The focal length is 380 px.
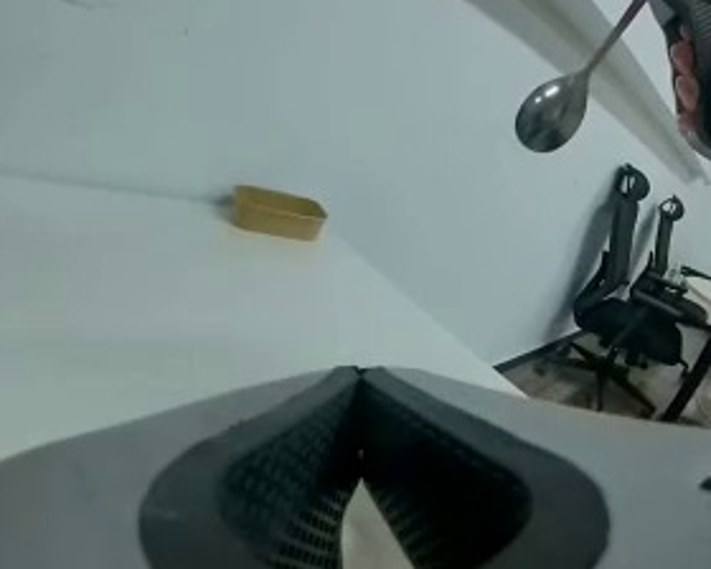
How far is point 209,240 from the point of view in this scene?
1.827ft

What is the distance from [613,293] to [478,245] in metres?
1.171

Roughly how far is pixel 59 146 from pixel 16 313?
35.2 centimetres

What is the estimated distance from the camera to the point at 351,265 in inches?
25.69

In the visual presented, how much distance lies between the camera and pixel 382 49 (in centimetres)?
68.9

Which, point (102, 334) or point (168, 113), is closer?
point (102, 334)

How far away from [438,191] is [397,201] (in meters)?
0.141

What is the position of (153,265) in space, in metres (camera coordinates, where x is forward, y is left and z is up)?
(0.449, 0.250, 0.015)

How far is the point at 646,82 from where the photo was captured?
1.179 m

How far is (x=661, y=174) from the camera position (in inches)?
84.30

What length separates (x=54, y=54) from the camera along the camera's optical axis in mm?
410

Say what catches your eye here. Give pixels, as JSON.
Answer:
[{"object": "small tan block", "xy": [278, 212]}, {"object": "cup", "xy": [384, 552]}]

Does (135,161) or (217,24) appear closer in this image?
(217,24)

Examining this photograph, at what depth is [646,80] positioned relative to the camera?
1.152 meters

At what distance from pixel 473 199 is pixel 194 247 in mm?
852

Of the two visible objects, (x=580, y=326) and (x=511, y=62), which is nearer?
(x=511, y=62)

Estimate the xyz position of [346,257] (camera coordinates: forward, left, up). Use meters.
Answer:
(0.674, 0.016, 0.046)

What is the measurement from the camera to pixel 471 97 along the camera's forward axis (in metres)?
0.891
